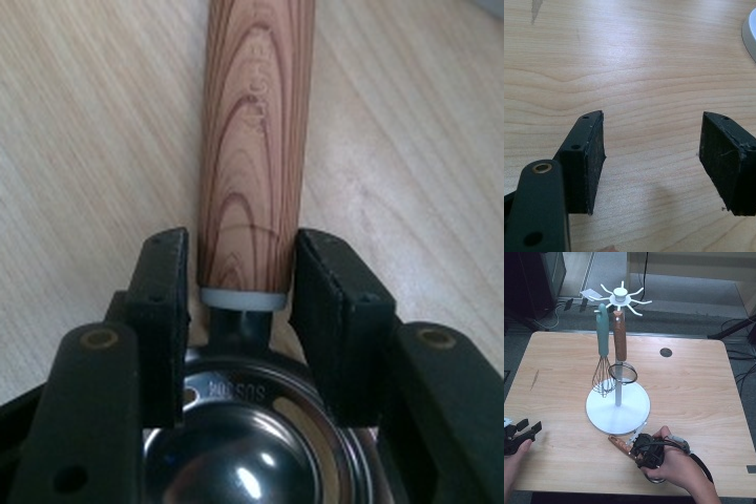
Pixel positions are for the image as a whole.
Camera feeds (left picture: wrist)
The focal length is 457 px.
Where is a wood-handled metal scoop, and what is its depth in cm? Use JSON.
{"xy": [256, 135], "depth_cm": 8.7}
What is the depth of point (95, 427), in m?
0.054
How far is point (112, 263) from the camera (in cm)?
11.8
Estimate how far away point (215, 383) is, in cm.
9.0
